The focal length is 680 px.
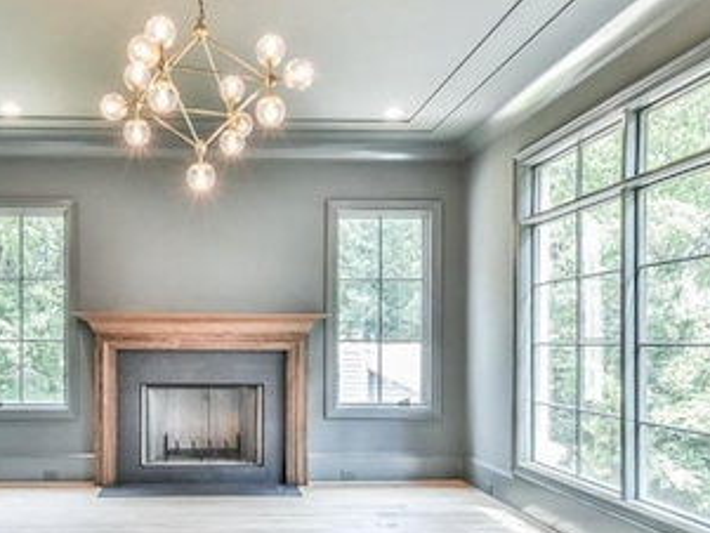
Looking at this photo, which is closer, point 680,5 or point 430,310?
point 680,5

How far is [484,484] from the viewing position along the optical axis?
5.88 m

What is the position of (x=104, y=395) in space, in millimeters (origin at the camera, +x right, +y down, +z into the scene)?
(-2173, 1111, 5549)

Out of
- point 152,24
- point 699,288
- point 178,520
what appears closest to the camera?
point 152,24

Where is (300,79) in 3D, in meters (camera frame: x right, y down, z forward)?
(-0.27, -0.85, 3.26)

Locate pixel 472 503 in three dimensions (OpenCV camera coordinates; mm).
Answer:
(901, 1886, 5471)

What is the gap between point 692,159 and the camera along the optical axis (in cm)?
383

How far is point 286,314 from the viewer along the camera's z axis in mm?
5942

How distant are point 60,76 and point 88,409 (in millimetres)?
2841

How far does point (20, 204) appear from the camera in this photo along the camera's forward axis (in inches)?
224

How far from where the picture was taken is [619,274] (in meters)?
4.41

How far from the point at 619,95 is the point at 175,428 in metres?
4.22

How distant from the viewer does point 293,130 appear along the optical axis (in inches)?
230

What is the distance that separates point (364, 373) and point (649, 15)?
3.45 meters

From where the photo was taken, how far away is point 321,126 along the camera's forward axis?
228 inches

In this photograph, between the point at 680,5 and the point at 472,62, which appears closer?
the point at 680,5

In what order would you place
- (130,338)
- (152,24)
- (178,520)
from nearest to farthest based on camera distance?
1. (152,24)
2. (178,520)
3. (130,338)

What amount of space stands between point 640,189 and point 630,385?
3.65 feet

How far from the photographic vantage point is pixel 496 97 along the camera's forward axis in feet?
17.9

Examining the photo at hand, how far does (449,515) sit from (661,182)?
8.55ft

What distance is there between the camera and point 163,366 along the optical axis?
5787 mm

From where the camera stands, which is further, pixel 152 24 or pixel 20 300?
pixel 20 300

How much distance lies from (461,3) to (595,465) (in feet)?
9.46
